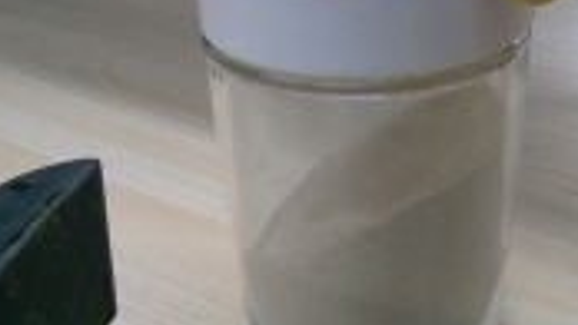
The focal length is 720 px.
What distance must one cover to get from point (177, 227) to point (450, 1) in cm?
17.7

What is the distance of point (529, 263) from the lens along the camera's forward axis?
0.843 ft

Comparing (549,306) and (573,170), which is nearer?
(549,306)

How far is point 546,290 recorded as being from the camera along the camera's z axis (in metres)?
0.246

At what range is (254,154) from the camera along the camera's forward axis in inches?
7.10

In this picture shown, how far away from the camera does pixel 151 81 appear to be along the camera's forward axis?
40.4cm

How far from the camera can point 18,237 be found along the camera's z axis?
0.260 ft

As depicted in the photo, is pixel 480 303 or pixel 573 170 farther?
pixel 573 170

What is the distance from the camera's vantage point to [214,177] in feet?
1.050

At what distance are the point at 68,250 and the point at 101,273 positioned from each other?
1.1cm

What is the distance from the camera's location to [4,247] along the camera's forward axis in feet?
0.254

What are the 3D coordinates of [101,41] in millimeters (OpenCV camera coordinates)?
(-115, -75, 455)

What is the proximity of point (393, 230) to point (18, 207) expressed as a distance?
107 millimetres

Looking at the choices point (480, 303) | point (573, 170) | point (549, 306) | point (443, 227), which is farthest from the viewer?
point (573, 170)

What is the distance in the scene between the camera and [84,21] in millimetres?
482

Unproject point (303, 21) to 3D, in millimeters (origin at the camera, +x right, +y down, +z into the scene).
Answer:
(3, -29, 149)

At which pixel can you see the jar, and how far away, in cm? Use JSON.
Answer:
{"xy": [363, 58], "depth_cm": 15.0}

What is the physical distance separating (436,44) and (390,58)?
0.40 inches
